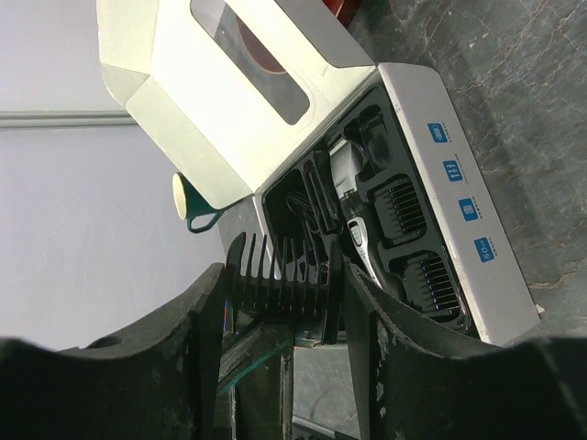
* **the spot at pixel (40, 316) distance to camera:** 0.691 m
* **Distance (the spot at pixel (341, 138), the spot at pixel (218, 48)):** 0.152 m
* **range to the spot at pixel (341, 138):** 0.345 m
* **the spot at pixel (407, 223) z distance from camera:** 0.274 m
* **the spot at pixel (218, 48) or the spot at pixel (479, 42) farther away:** the spot at pixel (218, 48)
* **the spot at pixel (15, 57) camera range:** 0.614 m
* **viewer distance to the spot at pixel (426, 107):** 0.260 m
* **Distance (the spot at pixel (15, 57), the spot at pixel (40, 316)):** 0.476 m
